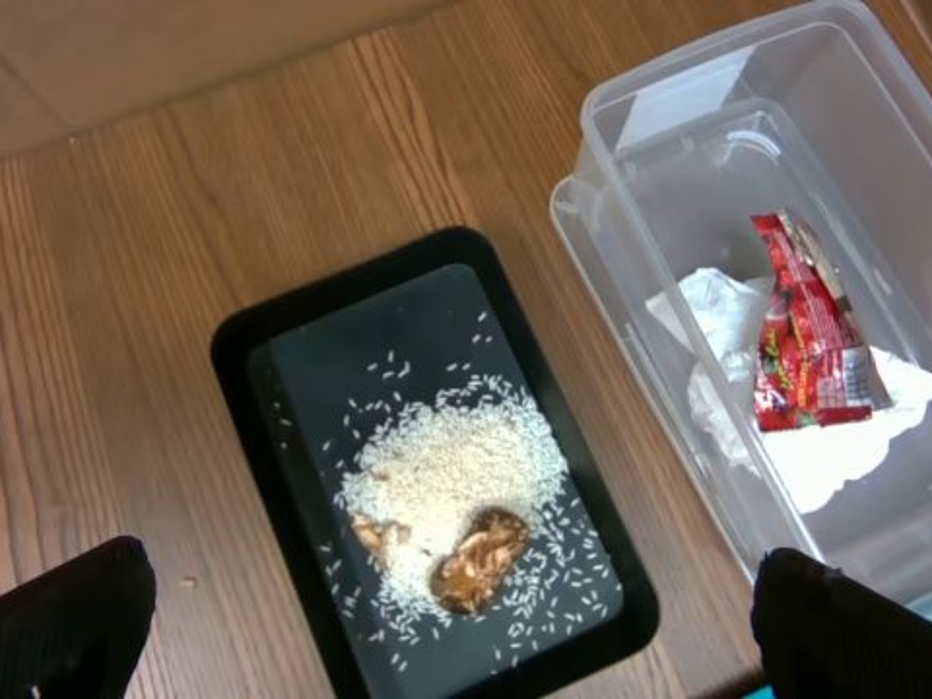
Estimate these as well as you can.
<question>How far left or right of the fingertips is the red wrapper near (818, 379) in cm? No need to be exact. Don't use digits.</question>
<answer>Twenty-one centimetres right.</answer>
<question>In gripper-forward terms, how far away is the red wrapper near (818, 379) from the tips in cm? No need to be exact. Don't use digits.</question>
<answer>Twenty-four centimetres.</answer>
